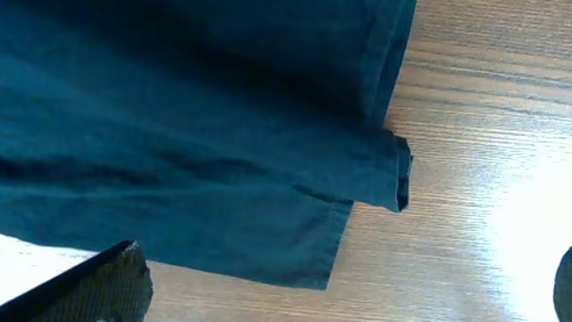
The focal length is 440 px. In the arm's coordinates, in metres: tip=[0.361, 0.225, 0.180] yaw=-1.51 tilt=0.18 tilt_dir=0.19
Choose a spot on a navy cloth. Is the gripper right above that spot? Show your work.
Navy cloth: pixel (170, 2)
Where the gripper would land: (360, 87)
Error right in the image ~ -0.115 m
Error up in the image ~ 0.051 m
Image right, in the arm's axes = (cos(yaw), sin(yaw)) = (cos(-1.51), sin(-1.51)) = (0.061, -0.998)
Image up, in the arm's axes = (-sin(yaw), cos(yaw)) = (0.998, 0.061)
Move = error right * image right + error up * image up = -0.115 * (0.061, -0.998) + 0.051 * (0.998, 0.061) = (0.044, 0.118) m
New position = tip + move = (0.361, 0.225) + (0.044, 0.118) = (0.405, 0.343) m
Distance to move = sqrt(0.044**2 + 0.118**2) = 0.126 m
Lined up (within 0.02 m)? 0.126 >= 0.02, so no
